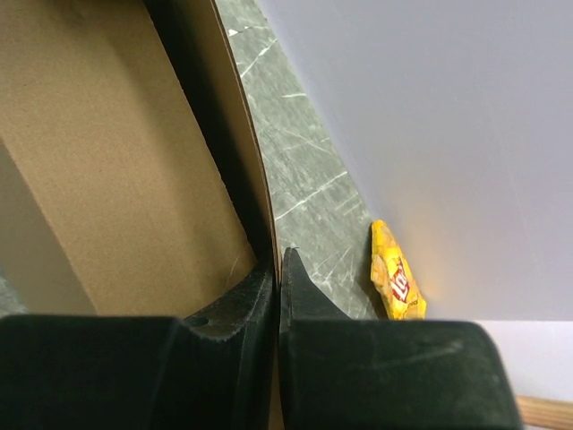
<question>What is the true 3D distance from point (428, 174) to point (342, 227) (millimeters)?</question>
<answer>Approximately 165 mm.</answer>
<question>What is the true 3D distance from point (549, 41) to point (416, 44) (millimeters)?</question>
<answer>Approximately 149 mm.</answer>
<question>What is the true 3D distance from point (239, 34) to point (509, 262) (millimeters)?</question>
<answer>Approximately 560 mm.</answer>
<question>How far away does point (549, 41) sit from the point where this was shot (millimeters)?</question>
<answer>Approximately 407 mm.</answer>
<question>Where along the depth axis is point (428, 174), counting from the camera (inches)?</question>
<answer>Approximately 22.6 in.</answer>
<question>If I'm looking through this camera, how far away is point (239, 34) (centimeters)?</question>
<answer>Approximately 46.5 cm.</answer>
